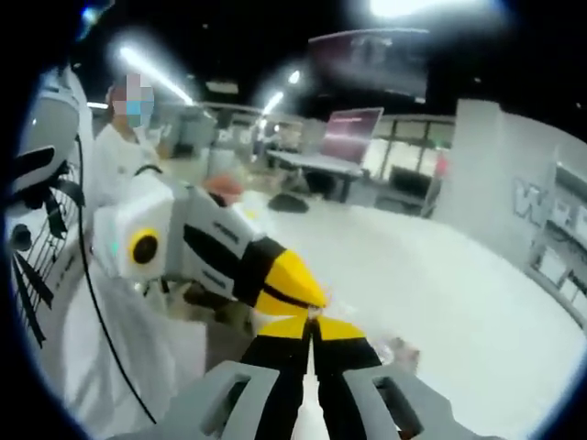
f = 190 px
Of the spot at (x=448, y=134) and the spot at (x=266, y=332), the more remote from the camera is the spot at (x=448, y=134).
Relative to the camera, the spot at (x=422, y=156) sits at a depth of 2687 mm.
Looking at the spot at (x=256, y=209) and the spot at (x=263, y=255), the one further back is the spot at (x=256, y=209).
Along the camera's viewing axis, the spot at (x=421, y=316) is 204 mm out.
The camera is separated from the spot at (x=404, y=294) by 248 mm.
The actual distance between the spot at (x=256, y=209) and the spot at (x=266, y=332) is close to 370 mm.
